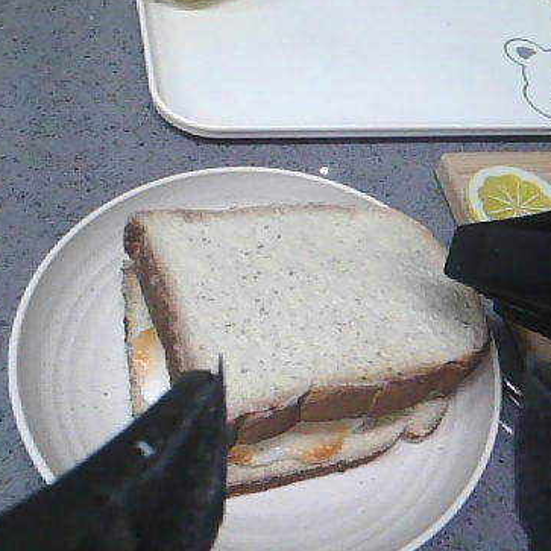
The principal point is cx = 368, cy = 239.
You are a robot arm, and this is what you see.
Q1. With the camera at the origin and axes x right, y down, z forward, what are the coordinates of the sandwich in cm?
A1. [-1.4, 3.1, 29.0]

